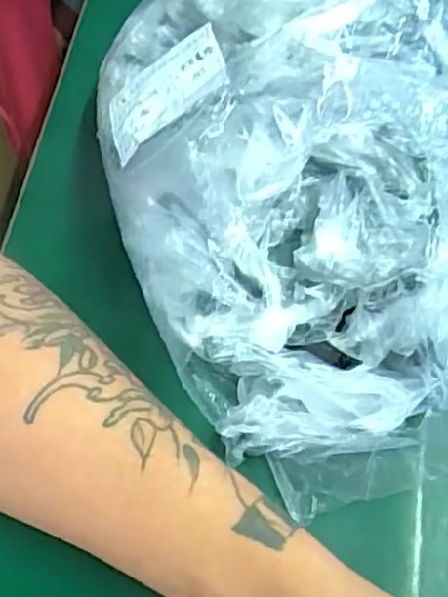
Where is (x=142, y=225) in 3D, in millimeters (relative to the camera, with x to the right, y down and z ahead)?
(-42, -38, 355)

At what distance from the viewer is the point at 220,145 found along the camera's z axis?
1.115 feet

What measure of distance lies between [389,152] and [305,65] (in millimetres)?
76

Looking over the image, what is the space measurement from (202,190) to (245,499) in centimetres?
15.1

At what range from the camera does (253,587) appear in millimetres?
263

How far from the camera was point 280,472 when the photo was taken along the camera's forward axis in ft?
1.11

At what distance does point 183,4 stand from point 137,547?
0.29 meters

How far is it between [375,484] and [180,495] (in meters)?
0.10

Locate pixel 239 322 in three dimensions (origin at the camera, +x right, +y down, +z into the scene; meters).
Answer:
(0.008, 0.012, 0.347)

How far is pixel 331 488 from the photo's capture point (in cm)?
32.7

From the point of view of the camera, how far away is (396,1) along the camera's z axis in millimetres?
328

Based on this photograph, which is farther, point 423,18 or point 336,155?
point 336,155

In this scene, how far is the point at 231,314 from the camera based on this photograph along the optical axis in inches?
13.71

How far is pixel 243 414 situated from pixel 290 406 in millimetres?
23

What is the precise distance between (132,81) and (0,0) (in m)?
0.72

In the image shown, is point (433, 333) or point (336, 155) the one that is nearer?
point (433, 333)

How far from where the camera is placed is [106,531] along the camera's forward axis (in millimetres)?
288

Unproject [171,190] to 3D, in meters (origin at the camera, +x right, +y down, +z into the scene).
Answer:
(-0.027, -0.056, 0.354)

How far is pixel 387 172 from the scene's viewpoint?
1.255 feet

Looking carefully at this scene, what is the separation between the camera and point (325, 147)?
367 millimetres
